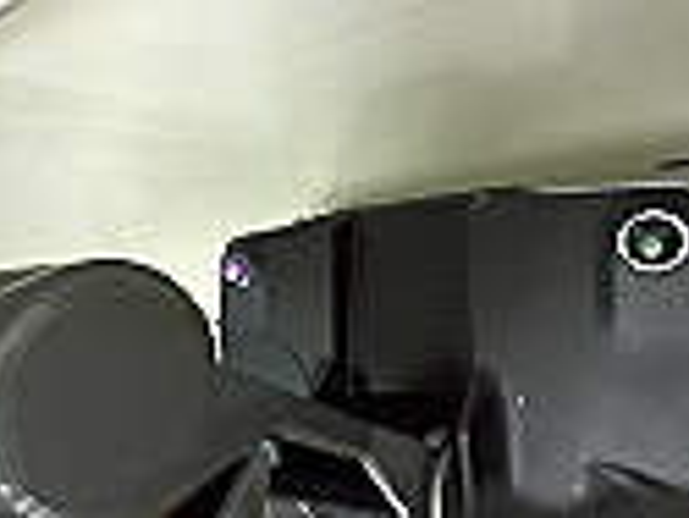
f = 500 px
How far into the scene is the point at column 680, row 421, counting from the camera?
Roughly 42 centimeters
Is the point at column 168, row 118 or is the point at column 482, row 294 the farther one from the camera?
The point at column 168, row 118
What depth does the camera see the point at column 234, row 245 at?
Roughly 78 centimeters
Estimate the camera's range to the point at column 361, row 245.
Roughly 68 centimeters
